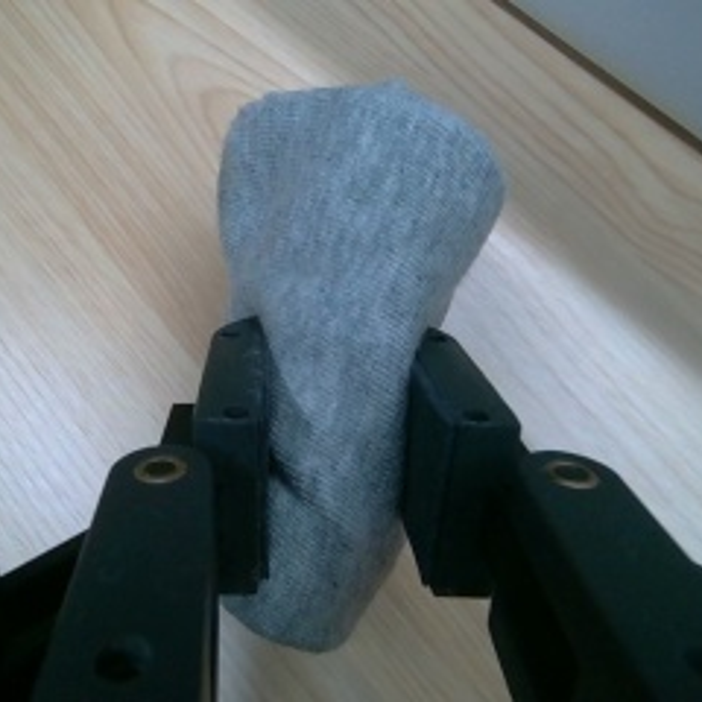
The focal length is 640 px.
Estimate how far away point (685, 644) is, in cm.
4.9
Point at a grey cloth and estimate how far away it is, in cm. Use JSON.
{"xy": [361, 188], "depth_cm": 8.9}
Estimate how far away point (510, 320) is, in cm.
13.9
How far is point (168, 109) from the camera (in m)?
0.163
